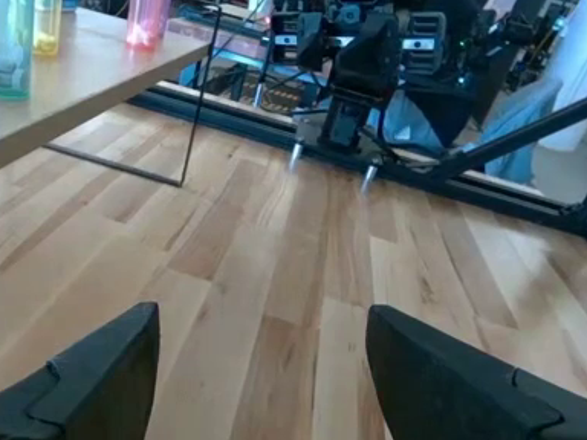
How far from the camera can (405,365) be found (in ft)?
0.296

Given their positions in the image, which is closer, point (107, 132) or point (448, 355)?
point (448, 355)

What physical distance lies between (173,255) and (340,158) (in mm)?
369

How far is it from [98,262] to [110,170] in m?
0.170

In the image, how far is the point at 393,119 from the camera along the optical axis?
0.735m

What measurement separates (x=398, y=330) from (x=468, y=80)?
0.516 meters

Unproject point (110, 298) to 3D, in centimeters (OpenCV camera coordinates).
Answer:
(-12.5, 5.4, 32.5)

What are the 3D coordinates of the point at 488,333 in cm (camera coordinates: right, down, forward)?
(16.1, 9.6, 43.4)

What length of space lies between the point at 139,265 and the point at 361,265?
0.210m

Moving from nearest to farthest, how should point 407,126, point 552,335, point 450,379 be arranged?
point 450,379, point 552,335, point 407,126

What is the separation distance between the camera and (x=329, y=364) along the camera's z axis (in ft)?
1.103

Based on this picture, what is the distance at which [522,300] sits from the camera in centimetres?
50.9

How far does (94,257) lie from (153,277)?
0.160ft

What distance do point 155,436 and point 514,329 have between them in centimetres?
33.5

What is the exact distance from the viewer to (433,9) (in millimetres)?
557

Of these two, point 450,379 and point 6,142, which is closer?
point 450,379

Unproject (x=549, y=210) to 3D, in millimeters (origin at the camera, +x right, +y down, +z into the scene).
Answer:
(354, -12, 742)

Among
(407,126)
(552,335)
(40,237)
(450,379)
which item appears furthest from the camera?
(407,126)

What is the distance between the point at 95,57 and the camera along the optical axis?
0.292m

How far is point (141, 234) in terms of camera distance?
409 mm

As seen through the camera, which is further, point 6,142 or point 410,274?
point 410,274

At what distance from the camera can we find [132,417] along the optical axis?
7.9 centimetres

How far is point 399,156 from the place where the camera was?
728mm
